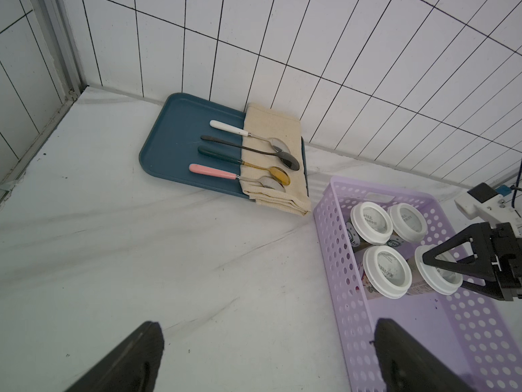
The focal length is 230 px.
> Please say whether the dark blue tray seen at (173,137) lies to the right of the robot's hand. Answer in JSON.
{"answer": false}
